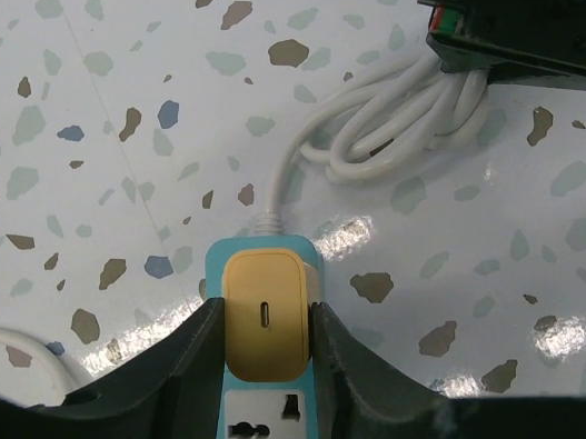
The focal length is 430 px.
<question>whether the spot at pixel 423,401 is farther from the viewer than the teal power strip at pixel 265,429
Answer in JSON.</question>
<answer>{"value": false}</answer>
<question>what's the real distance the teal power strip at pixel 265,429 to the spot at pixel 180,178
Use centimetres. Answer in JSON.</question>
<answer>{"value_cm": 13.0}</answer>
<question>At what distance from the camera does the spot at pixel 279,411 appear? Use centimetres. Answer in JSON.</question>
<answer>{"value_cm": 16.3}</answer>
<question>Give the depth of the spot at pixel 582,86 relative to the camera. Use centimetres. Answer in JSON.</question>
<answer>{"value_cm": 12.1}</answer>
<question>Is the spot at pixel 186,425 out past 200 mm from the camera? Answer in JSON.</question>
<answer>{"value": false}</answer>
